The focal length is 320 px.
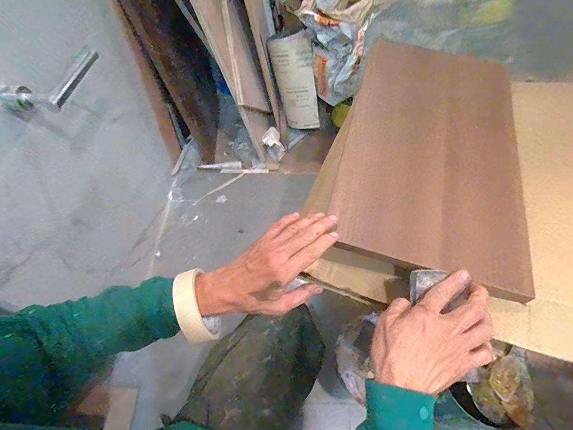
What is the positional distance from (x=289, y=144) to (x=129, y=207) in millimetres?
642

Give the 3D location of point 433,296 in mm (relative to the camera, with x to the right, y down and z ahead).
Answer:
(172, 95, 371)

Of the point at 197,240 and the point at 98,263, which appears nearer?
the point at 98,263

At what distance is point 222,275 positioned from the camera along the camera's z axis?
0.378m

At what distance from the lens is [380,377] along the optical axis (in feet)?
1.095

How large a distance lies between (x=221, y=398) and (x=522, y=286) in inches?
19.27

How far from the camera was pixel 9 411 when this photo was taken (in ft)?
1.033

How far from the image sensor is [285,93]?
122.1 cm

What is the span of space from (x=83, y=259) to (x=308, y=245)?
0.506 m

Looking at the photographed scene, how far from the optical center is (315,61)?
112.1 centimetres

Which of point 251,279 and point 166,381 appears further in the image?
point 166,381

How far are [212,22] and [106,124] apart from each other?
0.425 metres

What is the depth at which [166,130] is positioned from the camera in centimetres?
111.9

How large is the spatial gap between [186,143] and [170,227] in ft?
1.138

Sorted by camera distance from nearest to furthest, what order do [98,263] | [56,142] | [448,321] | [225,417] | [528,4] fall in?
[448,321], [225,417], [56,142], [98,263], [528,4]

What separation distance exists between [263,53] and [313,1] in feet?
0.846

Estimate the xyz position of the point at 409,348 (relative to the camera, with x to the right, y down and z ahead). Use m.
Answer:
(0.130, 0.141, 0.335)

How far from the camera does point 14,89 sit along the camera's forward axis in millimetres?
446

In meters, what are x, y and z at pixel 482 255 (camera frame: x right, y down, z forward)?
(0.257, 0.053, 0.414)

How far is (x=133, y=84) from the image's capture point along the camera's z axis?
85.6 centimetres

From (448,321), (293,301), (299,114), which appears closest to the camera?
(448,321)

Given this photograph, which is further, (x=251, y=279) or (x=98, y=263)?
(x=98, y=263)

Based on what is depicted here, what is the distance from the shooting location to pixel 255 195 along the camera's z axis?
1.141 metres
